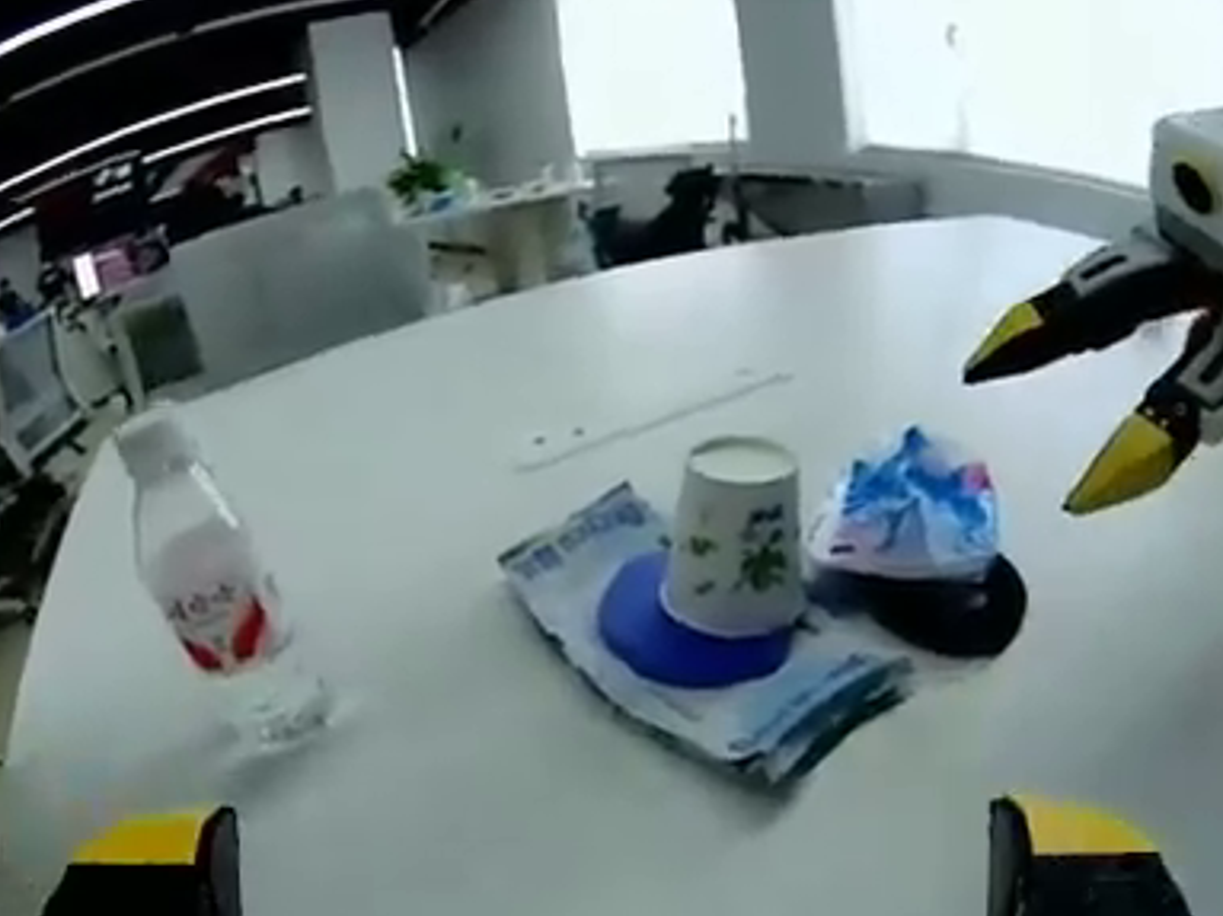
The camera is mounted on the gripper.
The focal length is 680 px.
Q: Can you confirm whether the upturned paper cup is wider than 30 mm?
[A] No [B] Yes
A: B
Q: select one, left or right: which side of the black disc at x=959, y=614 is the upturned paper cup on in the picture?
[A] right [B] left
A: B
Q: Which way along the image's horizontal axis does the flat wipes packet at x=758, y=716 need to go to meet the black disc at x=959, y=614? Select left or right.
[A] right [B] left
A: A
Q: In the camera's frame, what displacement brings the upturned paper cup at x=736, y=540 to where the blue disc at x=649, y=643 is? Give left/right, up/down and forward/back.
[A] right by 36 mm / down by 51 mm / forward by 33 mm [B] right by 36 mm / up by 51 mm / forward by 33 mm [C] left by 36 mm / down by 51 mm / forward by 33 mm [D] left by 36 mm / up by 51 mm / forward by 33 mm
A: C
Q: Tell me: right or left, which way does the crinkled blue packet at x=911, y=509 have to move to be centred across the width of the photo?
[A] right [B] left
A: B
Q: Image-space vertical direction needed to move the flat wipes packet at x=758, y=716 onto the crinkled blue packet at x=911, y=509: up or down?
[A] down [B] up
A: B
